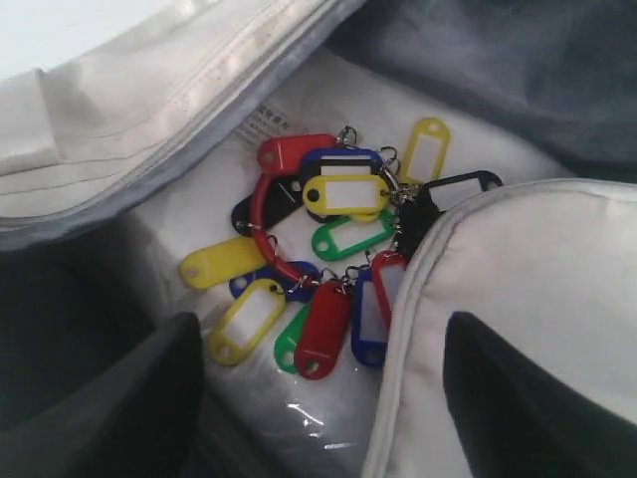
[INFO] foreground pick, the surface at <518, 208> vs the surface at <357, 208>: the surface at <518, 208>
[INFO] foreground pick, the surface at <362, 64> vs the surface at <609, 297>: the surface at <609, 297>
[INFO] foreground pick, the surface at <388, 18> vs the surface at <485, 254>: the surface at <485, 254>
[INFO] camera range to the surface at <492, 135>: 30.3 cm
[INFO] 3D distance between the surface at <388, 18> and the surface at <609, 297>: 18.4 cm
